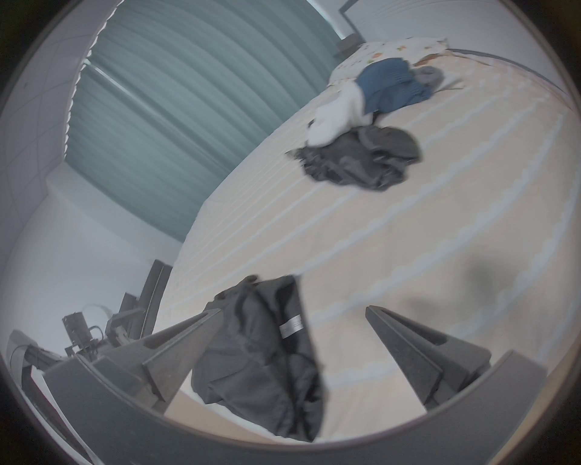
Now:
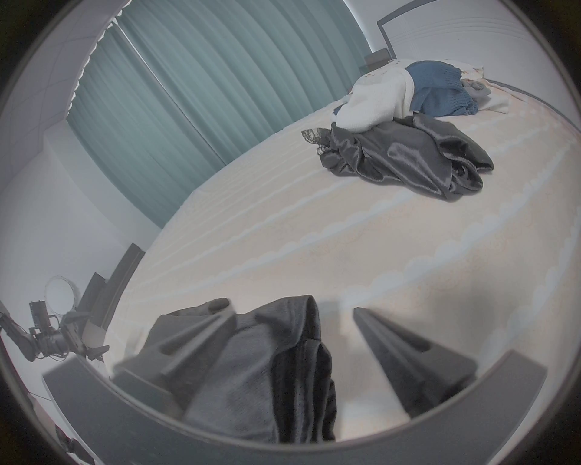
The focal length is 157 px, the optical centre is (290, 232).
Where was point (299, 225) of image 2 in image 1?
[293, 221]
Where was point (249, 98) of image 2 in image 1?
[237, 107]
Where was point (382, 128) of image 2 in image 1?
[338, 143]
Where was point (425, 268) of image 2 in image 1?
[359, 235]
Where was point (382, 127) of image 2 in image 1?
[339, 141]
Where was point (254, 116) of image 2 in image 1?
[245, 122]
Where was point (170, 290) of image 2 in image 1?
[211, 284]
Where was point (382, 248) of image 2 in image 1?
[337, 227]
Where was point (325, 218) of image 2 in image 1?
[308, 214]
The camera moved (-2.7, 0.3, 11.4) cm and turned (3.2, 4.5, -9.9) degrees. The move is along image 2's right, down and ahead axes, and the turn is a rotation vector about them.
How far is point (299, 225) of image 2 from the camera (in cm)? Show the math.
In image 1: (293, 221)
Lens distortion: small
Without the rotation = (293, 221) rotated by (-3.2, -4.5, 9.9) degrees = (282, 229)
Disparity in x = 282 - 299 = -17 px
Pixels from centre = 282 - 290 = -8 px
Depth = (focal length * move right - pixels from centre * move ahead) / disparity = (157 * (-2.7) - (-8) * 11.4) / (-17) = (-423.9 - (-91.2)) / (-17) = -332.7 / (-17) = 19.6 cm
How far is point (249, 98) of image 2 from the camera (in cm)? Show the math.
In image 1: (237, 107)
Lens distortion: too large to triangulate
Depth ~ 106.2 cm
